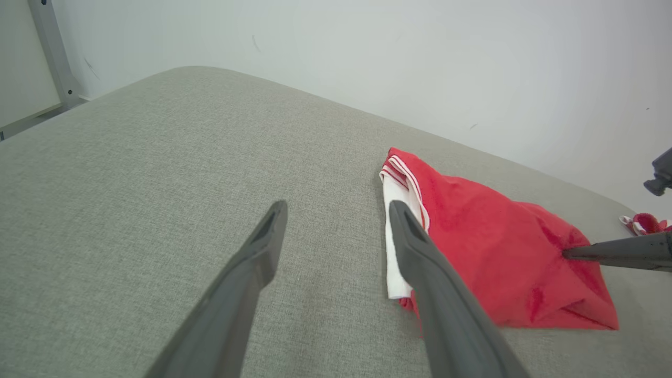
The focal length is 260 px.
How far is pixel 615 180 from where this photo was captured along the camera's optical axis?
26.79 inches

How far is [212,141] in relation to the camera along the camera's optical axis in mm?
266

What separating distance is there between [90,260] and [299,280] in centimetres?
13.7

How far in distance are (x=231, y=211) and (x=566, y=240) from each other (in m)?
0.319

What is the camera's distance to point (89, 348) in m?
0.133

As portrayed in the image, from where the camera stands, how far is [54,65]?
0.606m

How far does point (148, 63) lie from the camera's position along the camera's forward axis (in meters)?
0.633

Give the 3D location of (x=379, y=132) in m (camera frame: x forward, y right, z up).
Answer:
(0.386, 0.068, 0.075)

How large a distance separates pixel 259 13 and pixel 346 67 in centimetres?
22.1

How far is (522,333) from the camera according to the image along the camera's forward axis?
0.200 meters

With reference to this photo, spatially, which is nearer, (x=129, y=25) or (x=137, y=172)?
(x=137, y=172)

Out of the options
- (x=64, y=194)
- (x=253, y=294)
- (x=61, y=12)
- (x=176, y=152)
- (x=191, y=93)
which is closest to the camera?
(x=253, y=294)

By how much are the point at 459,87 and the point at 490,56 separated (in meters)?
0.086

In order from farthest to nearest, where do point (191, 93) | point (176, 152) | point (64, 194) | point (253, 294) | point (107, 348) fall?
point (191, 93), point (176, 152), point (64, 194), point (107, 348), point (253, 294)

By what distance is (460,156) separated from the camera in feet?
1.315

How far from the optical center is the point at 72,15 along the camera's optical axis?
582 mm

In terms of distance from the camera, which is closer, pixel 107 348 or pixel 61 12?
pixel 107 348

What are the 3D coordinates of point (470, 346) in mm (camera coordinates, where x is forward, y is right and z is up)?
(54, 30, -36)

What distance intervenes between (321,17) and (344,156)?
40.5 cm

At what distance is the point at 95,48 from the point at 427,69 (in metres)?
0.832

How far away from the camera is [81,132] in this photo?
24.1cm

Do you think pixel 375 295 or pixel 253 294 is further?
pixel 375 295

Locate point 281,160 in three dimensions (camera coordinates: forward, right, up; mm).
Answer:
(267, -55, 22)
